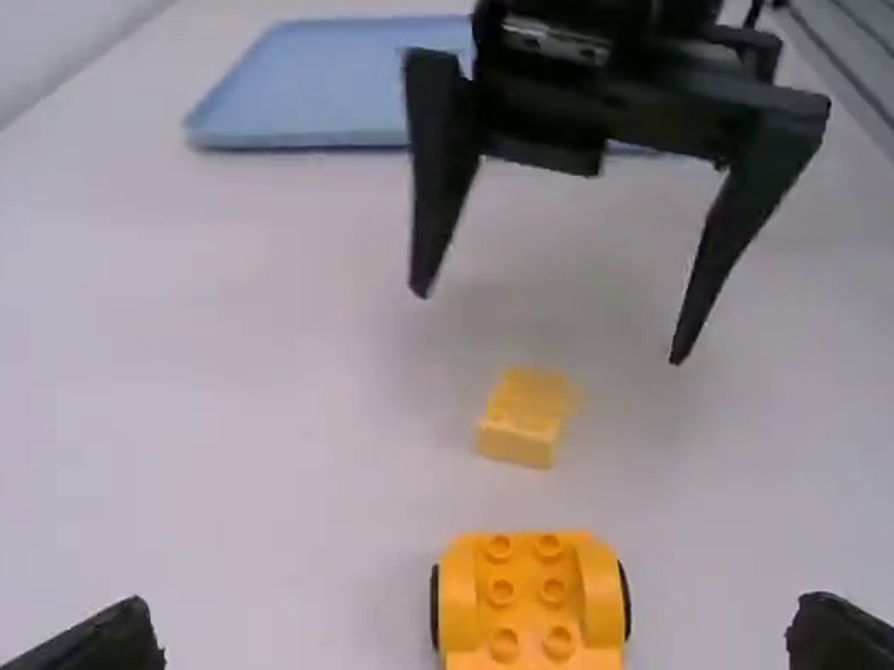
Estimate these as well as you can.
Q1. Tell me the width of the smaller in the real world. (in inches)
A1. 1.3 inches

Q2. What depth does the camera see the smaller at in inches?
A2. 10.6 inches

